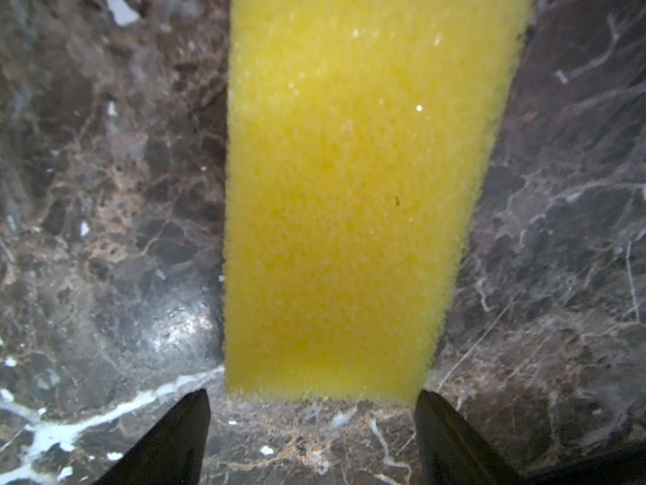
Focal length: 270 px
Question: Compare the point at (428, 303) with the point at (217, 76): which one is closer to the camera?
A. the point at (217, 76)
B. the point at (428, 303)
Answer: A. the point at (217, 76)

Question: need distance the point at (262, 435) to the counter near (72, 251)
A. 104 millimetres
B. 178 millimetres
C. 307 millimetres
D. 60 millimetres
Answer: A. 104 millimetres

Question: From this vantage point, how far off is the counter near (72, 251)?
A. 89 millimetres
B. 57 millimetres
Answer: A. 89 millimetres

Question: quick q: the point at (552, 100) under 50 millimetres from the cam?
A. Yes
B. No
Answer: B. No

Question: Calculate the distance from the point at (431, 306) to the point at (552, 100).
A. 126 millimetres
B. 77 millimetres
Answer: B. 77 millimetres

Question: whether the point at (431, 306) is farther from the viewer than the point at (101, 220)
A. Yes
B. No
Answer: A. Yes

